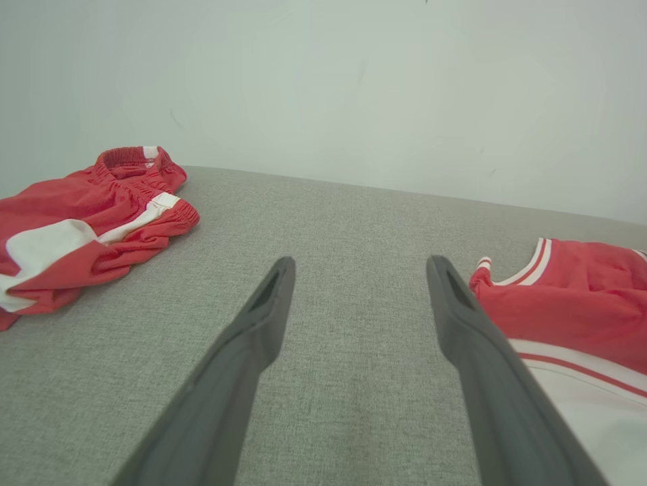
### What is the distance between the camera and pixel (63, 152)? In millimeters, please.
674 mm

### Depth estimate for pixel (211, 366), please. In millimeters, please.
71 mm

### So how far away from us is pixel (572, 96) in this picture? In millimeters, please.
516 mm

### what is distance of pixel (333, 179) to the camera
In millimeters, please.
639 mm

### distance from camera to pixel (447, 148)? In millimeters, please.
587 mm

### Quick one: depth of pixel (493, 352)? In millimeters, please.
68 mm

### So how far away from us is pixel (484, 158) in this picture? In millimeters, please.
586 mm

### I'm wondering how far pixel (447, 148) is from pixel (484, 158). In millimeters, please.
75 mm

